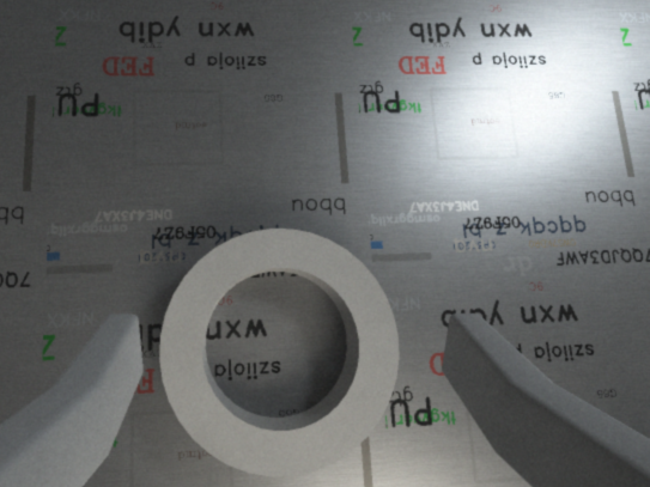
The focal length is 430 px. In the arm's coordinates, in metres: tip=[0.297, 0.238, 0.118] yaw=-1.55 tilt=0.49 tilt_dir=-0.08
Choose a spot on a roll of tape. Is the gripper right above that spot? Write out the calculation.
Roll of tape: pixel (313, 426)
Where the gripper would land: (267, 325)
Offset right in the image ≈ 0.019 m
Offset up in the image ≈ -0.044 m
Image right, in the arm's axes = (cos(yaw), sin(yaw)) = (cos(-1.55), sin(-1.55)) = (0.021, -1.000)
Image up, in the arm's axes = (-sin(yaw), cos(yaw)) = (1.000, 0.021)
Move = offset right × image right + offset up × image up = 0.019 × (0.021, -1.000) + (-0.044) × (1.000, 0.021) = (-0.044, -0.020) m
New position = tip + move = (0.297, 0.238) + (-0.044, -0.020) = (0.253, 0.218) m
Length of the move = √((-0.044)² + (-0.020)²) = 0.048 m
Lined up (within 0.02 m)? 0.048 ≥ 0.02, so no
